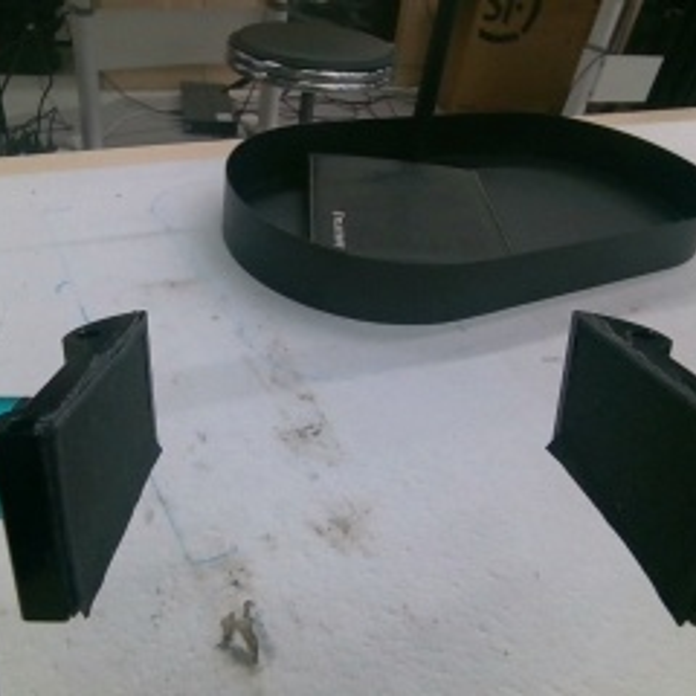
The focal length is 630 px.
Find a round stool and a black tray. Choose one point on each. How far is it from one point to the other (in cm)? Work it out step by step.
Round stool: at (308, 56), depth ~ 108.5 cm
Black tray: at (607, 204), depth ~ 39.9 cm
Offset in the image plane ~ 45.1 cm
Depth offset = 108.5 - 39.9 = 68.6 cm
Total distance = sqrt(offset in the image plane**2 + depth offset**2) = sqrt(45.1**2 + 68.6**2) = 82.1 cm
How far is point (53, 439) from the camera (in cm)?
7.0
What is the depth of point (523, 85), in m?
2.46
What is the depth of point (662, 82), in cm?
129.5
